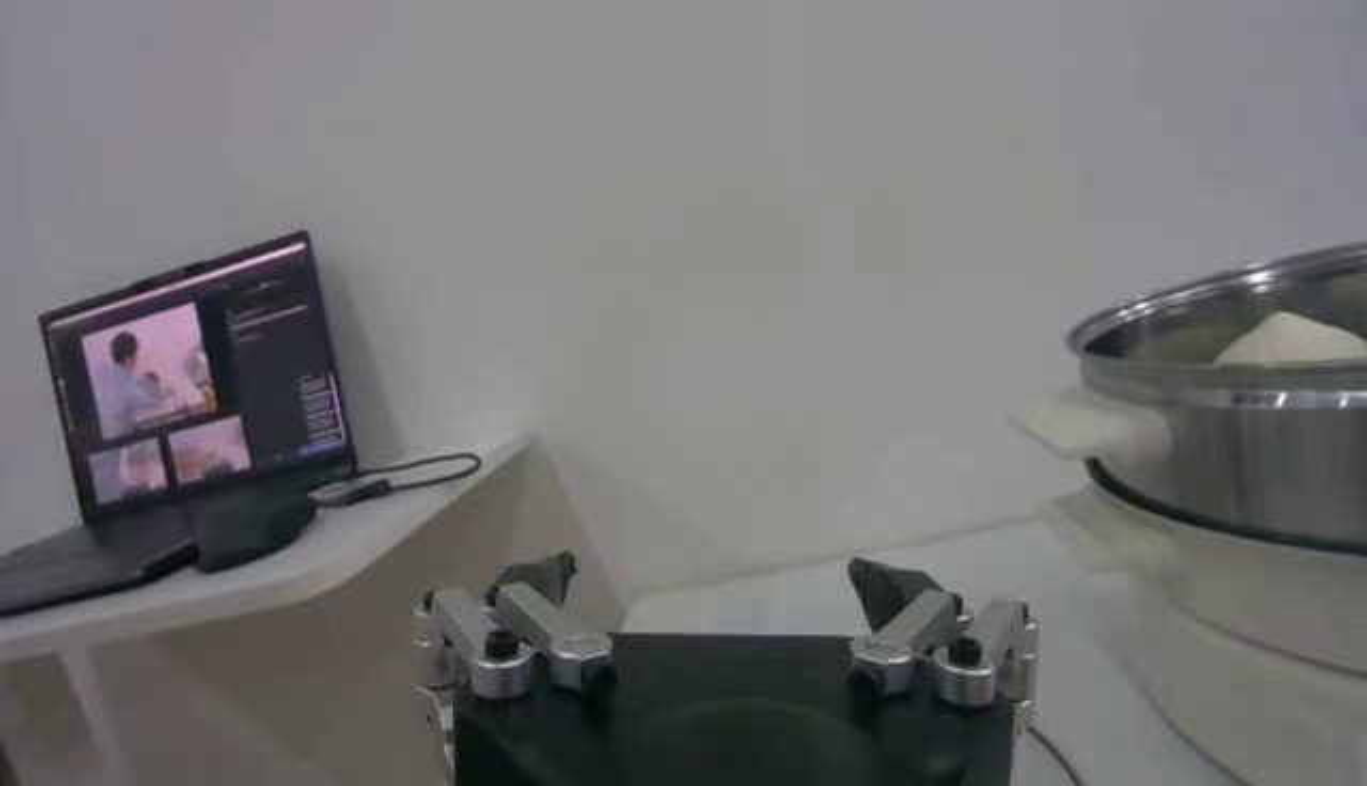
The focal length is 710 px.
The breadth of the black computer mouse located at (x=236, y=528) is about 83 millimeters.
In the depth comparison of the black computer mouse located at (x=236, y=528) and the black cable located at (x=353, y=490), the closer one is the black computer mouse.
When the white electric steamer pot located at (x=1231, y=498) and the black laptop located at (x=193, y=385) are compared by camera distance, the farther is the black laptop.
